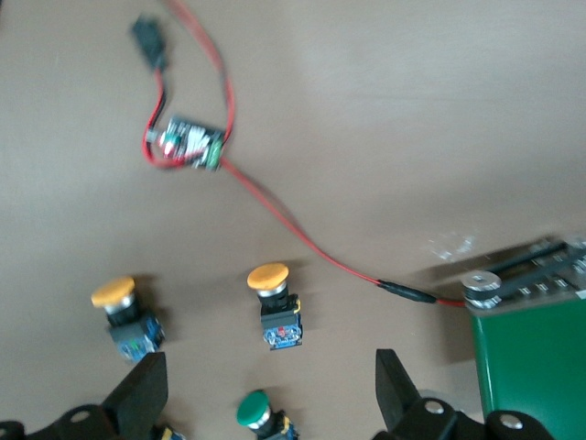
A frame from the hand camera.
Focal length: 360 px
Measured from the camera, point (285, 214) is 0.332 m away.
A string stretched from the green-capped button @ (256, 409) to point (493, 343) would measure 0.236 m.
The depth of the green-capped button @ (256, 409) is 0.366 m.
Relative to the camera, point (23, 181) sits at a depth of 0.324 m.
When point (437, 411) and point (216, 305) are compared by camera distance, the farther is point (216, 305).
In this photo, of point (70, 424) and point (490, 315), the more distant one is point (490, 315).
From the lens, point (493, 343) is about 0.290 m away.
The distance of point (285, 214) from point (70, 424) is about 0.248 m.
